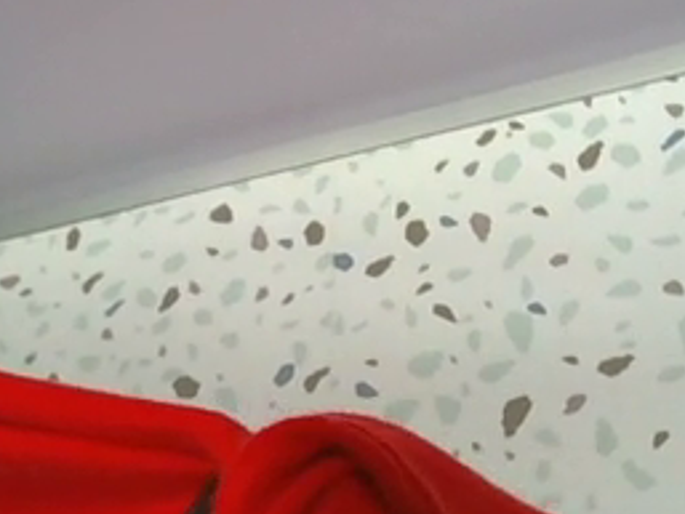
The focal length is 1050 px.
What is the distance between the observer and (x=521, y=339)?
1.949 feet

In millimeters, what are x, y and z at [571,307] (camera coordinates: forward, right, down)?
(591, 126, 29)

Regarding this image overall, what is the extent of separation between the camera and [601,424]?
1.812 feet

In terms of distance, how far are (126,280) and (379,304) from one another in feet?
0.65

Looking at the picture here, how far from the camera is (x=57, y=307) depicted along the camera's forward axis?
2.466 feet

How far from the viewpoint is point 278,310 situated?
2.200ft

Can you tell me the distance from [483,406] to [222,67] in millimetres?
278

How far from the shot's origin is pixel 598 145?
63.4 centimetres

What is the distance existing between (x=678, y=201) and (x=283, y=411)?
0.26 m

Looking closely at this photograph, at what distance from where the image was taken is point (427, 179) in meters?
0.67

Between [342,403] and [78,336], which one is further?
[78,336]

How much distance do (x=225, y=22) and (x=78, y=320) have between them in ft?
0.77

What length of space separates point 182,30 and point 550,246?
25.9cm

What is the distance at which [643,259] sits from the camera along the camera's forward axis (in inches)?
23.17

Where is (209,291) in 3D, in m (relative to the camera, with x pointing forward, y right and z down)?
(0.700, -0.090, 0.024)

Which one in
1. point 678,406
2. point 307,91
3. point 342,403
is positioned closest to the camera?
point 678,406

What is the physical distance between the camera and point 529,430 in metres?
0.57

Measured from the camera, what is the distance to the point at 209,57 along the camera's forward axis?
26.75 inches

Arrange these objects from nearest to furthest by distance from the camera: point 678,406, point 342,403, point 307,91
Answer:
point 678,406
point 342,403
point 307,91

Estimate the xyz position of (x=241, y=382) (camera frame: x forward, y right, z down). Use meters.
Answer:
(0.656, -0.064, 0.079)

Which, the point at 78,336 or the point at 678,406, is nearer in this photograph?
the point at 678,406

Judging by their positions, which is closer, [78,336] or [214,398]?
[214,398]

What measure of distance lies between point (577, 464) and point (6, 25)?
430 millimetres
